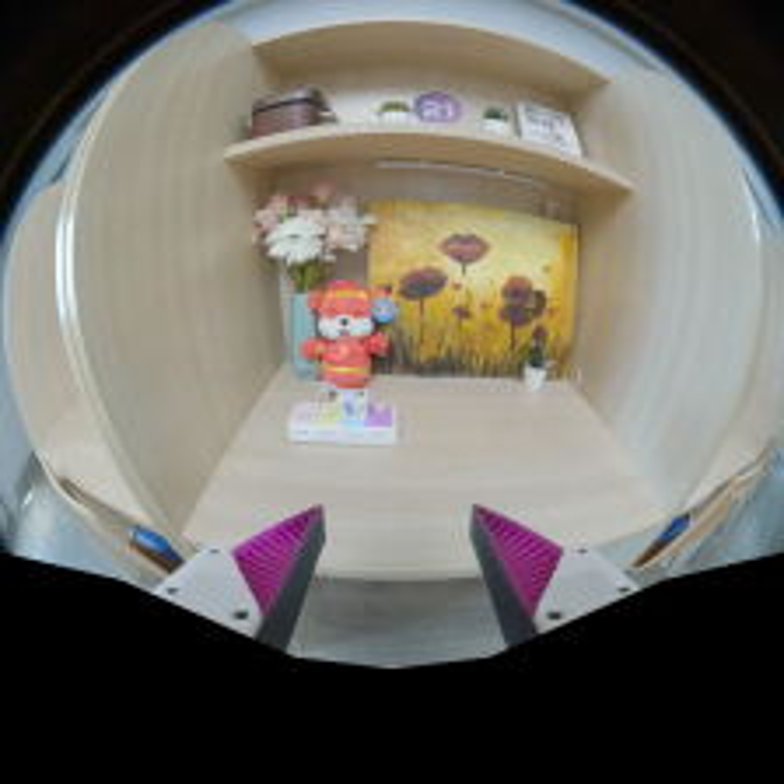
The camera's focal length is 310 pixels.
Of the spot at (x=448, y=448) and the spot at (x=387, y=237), the spot at (x=387, y=237) is higher.
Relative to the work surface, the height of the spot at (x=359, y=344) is 3.9 inches.
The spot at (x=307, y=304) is 7.2 inches above the work surface.
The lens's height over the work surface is 13.4 inches.
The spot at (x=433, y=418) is 0.0 inches above the work surface.
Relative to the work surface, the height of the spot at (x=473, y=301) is 7.0 inches.
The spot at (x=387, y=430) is 1.3 inches above the work surface.
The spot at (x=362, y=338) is 4.3 inches above the work surface.
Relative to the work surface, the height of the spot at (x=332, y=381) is 1.2 inches.
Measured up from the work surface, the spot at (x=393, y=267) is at 9.6 inches.
